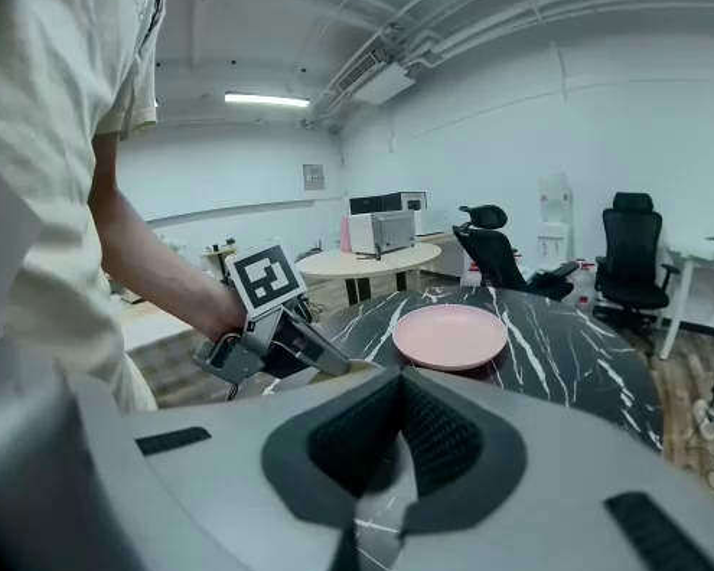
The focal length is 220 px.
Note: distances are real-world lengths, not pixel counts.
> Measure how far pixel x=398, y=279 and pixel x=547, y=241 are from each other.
approximately 135.6cm
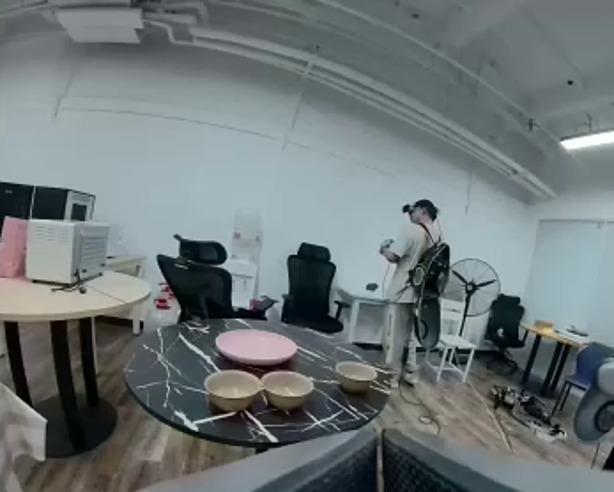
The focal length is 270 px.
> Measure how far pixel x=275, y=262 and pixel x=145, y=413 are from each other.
approximately 176.2cm
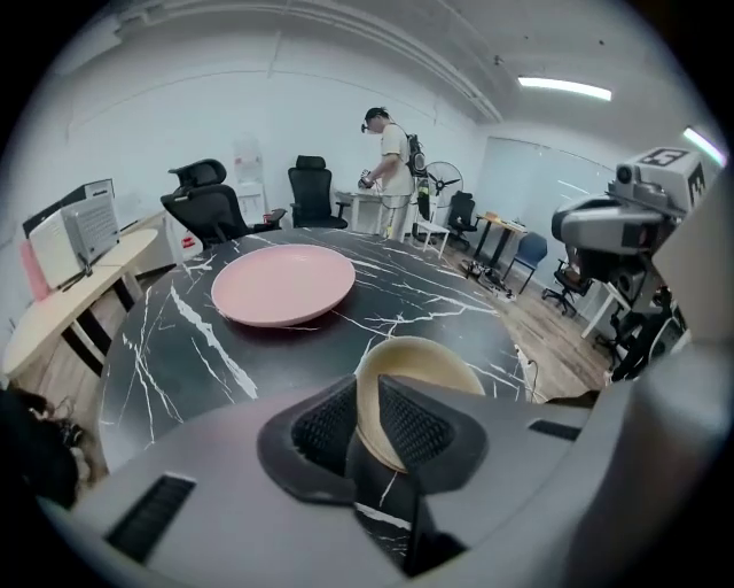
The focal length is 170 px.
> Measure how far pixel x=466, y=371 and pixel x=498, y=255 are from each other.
approximately 323.6cm
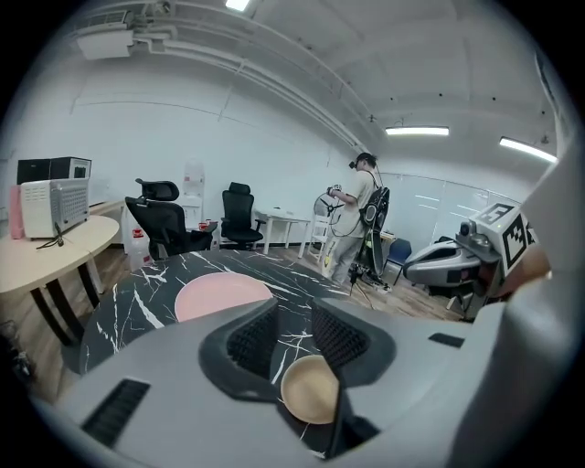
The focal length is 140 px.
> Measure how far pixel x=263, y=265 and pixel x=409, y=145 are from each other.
approximately 448.2cm
